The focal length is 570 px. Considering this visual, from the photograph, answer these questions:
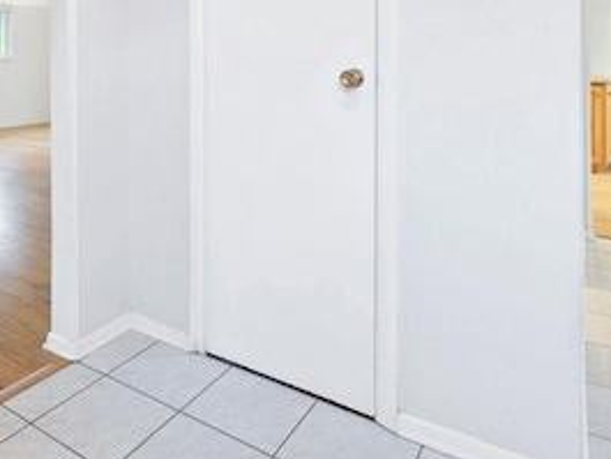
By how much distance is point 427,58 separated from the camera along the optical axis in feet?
5.06

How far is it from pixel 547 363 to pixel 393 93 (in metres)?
0.74

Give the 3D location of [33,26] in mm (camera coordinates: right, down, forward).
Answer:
(-4699, -3514, 8832)

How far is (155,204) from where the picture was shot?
2.04 m

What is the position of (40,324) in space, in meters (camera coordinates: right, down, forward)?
(-1.05, 0.38, 2.15)

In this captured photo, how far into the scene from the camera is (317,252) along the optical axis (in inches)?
70.8

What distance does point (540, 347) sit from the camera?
1566 mm

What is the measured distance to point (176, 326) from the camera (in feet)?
6.88

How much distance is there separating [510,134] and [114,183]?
128 centimetres

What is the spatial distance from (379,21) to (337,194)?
1.62 ft

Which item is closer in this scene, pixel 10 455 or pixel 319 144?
pixel 10 455

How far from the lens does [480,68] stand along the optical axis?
149cm

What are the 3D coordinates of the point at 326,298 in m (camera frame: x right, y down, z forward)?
(0.04, 0.20, 1.81)

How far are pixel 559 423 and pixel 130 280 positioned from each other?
1.38m

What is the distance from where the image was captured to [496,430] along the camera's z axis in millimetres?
1647

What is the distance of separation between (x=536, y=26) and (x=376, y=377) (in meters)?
0.99

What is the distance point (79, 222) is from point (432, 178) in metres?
1.14

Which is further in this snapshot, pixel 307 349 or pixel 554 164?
pixel 307 349

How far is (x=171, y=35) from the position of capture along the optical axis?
1.88 m

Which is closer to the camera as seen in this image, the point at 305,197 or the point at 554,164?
the point at 554,164

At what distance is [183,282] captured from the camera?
206 cm
